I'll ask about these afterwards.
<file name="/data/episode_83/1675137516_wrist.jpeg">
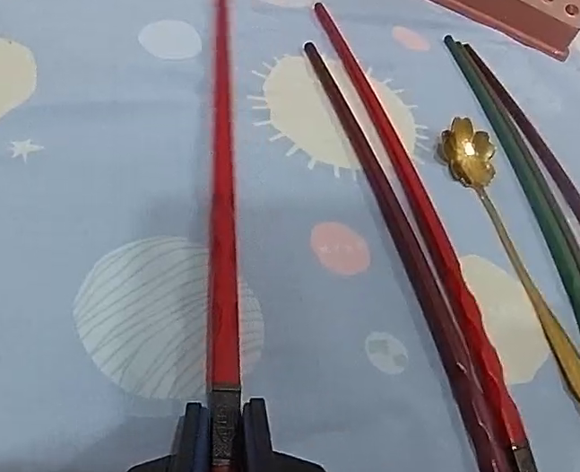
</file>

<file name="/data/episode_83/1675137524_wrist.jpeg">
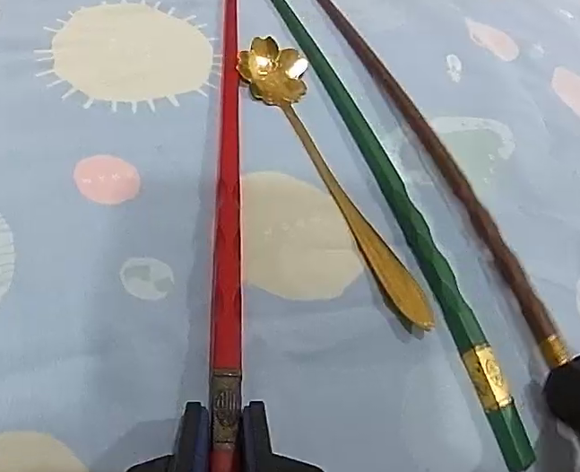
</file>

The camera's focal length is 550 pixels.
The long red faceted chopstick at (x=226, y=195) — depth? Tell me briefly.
162 mm, roughly.
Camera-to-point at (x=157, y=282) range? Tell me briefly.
About 143 mm from the camera.
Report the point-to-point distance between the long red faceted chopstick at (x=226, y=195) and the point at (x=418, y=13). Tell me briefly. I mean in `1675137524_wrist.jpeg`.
I get 171 mm.
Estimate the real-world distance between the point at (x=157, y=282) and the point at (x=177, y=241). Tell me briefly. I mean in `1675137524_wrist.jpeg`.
Around 14 mm.
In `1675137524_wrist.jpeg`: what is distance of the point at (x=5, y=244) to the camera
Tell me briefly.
Somewhere near 135 mm.
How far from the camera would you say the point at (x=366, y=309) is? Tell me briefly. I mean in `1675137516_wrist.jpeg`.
Looks like 159 mm.
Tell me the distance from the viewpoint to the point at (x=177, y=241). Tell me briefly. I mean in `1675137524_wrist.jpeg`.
Somewhere near 152 mm.
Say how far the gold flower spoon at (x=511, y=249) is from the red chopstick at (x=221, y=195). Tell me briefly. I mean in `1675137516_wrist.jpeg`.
Roughly 106 mm.
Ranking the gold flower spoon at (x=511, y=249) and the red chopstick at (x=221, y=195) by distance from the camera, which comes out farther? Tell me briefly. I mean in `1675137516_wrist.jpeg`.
I'd go with the gold flower spoon.
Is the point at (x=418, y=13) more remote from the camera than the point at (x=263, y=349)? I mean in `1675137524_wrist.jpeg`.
yes
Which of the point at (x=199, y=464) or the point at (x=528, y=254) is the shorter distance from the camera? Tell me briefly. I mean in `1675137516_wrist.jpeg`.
The point at (x=199, y=464) is nearer.
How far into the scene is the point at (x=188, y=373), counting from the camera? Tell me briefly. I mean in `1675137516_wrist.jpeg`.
Estimated at 133 mm.
